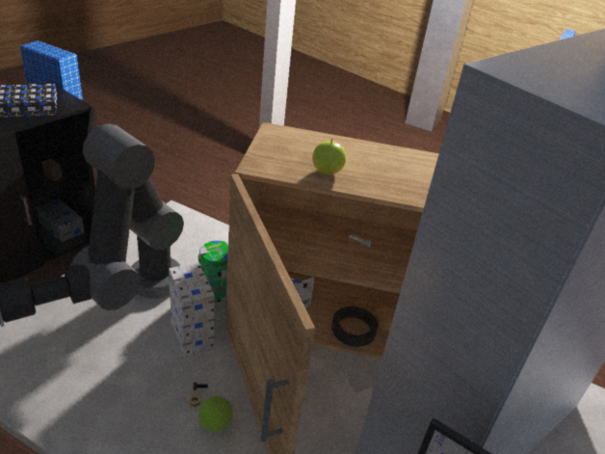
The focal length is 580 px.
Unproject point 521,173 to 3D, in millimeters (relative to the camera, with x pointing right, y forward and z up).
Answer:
(230, 603, 56)

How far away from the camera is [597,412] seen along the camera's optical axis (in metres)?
1.22

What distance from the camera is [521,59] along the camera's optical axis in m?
0.65

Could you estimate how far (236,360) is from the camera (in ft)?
3.99

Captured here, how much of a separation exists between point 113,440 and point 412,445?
54.0 centimetres

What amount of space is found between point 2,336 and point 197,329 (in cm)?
41.8

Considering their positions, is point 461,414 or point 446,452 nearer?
point 446,452

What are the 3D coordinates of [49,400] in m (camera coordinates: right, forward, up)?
(-0.484, 1.103, -0.332)

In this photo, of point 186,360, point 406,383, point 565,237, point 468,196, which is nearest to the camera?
point 565,237

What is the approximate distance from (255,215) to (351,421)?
474 mm

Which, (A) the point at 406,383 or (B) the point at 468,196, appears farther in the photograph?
(A) the point at 406,383

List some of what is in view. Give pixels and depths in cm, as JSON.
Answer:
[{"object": "cylinder", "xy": [384, 317], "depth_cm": 132.0}, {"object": "box", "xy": [192, 308], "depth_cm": 114.4}]

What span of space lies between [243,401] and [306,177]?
0.46m

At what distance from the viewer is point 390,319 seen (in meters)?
1.32

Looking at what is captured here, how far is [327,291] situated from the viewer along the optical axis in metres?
1.41

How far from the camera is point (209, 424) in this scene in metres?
1.05

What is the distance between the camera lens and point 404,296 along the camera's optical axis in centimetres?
81.0

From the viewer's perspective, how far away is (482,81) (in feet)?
1.99
